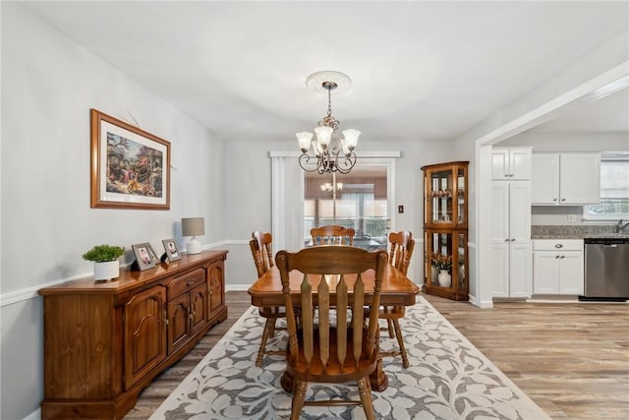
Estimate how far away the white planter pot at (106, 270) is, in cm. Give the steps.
Edges: (93, 270), (119, 270)
Actual size ≈ 16.5 cm
Size in the image = 119 − 93 = 26 px
Focal length ≈ 290 px
Depth = focal length × actual size ÷ size in the image = 290 × 16.5 ÷ 26 = 184.0 cm
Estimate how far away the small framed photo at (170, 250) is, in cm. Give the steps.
Edges: (170, 238), (170, 262)
Actual size ≈ 22.6 cm
Size in the image = 262 − 238 = 24 px
Depth = focal length × actual size ÷ size in the image = 290 × 22.6 ÷ 24 = 273.1 cm
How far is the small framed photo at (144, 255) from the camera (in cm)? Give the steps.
Edges: (141, 243), (148, 269)
Actual size ≈ 22.1 cm
Size in the image = √((148 − 141)² + (269 − 243)²) = 27 px
Depth = focal length × actual size ÷ size in the image = 290 × 22.1 ÷ 27 = 237.4 cm
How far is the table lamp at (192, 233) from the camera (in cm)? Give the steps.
Edges: (192, 217), (194, 254)
Actual size ≈ 40.2 cm
Size in the image = √((194 − 192)² + (254 − 217)²) = 37 px
Depth = focal length × actual size ÷ size in the image = 290 × 40.2 ÷ 37 = 315.1 cm
